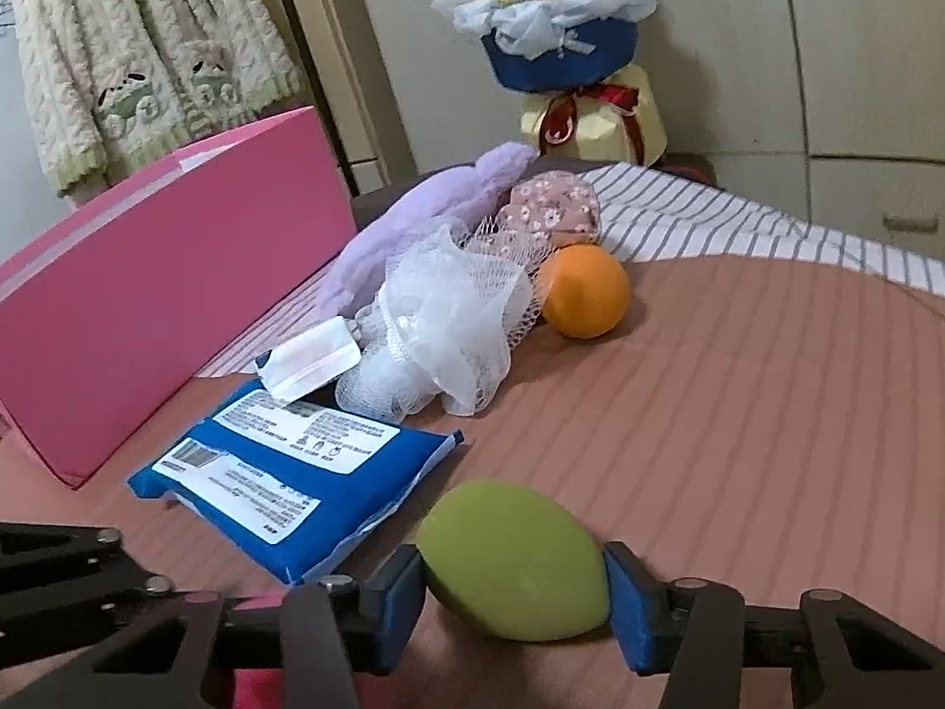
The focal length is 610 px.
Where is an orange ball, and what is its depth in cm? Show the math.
Location: (585, 279)
Endpoints: (580, 244), (590, 338)
Size in the image = sqrt((590 - 580)^2 + (338 - 244)^2) = 95 px
Real size ≈ 4.0 cm
Depth = focal length * real size / size in the image = 610 * 4.0 / 95 = 25.7 cm
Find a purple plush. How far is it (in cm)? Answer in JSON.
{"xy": [467, 194], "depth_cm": 26.9}
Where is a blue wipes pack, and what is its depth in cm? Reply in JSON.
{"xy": [294, 483], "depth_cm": 20.8}
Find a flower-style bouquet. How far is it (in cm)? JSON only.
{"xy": [558, 9], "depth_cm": 57.8}
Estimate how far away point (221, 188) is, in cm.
33.1
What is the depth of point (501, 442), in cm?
22.7
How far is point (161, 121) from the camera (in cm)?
90.2
